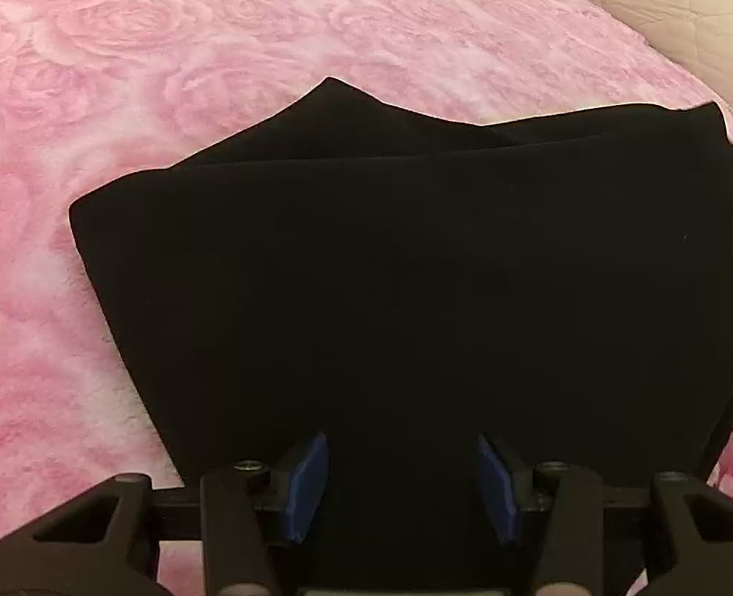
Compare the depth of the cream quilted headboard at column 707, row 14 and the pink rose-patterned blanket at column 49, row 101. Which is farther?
The cream quilted headboard.
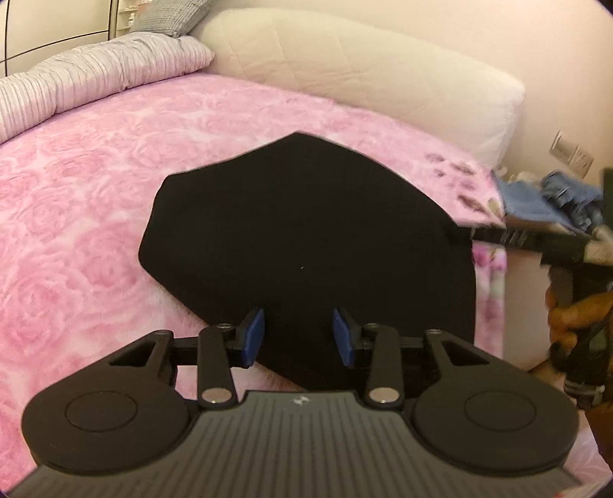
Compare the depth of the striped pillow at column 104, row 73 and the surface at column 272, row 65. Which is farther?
The surface at column 272, row 65.
